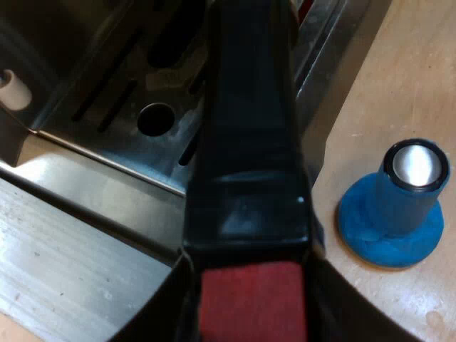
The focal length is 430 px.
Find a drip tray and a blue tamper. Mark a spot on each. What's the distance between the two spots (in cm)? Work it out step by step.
Drip tray: at (107, 100), depth ≈ 22.2 cm
Blue tamper: at (392, 206), depth ≈ 18.2 cm
Difference in the image plane ≈ 14.1 cm
Depth difference = 22.2 - 18.2 = 4.0 cm
Total distance = √(difference in the image plane² + depth difference²) = √(14.1² + 4.0²) = 14.7 cm
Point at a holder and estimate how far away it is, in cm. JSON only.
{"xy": [249, 142], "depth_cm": 9.4}
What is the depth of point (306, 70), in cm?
21.3
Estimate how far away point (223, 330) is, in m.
0.078
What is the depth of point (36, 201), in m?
0.210
